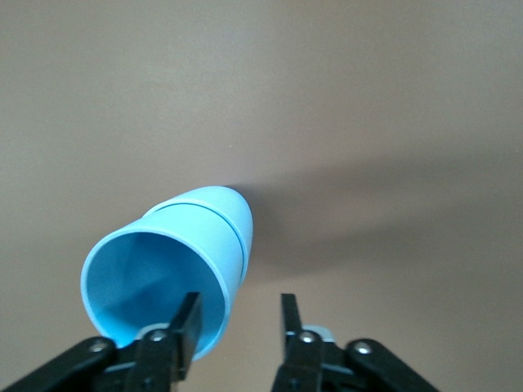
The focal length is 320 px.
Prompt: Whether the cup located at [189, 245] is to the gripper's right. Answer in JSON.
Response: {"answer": false}

